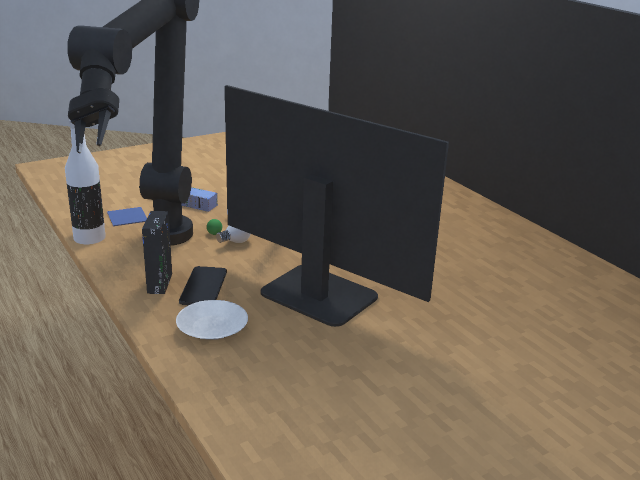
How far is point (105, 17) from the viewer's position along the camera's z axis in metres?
4.603

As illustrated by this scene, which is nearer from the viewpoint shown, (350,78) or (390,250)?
(390,250)

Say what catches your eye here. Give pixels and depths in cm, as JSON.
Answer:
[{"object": "bulb", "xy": [232, 235], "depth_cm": 183.7}, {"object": "bottle", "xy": [84, 194], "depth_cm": 178.2}]

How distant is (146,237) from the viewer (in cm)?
158.4

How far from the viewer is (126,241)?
6.105 feet

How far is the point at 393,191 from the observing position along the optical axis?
1.440 metres

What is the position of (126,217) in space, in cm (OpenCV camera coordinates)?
(-50.3, -5.9, 197.4)

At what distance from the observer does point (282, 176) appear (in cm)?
160.0

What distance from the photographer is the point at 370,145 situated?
56.51 inches

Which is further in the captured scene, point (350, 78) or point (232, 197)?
point (350, 78)

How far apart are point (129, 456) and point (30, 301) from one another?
1.043m

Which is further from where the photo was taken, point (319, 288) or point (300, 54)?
point (300, 54)

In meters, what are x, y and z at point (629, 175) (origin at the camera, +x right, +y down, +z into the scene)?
(0.712, -0.148, 1.747)

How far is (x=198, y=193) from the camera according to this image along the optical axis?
2042mm

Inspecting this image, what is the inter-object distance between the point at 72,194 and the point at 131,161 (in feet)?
1.860

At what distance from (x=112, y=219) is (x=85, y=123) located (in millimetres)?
515

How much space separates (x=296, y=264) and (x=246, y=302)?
0.203m

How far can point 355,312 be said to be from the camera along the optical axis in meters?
1.590
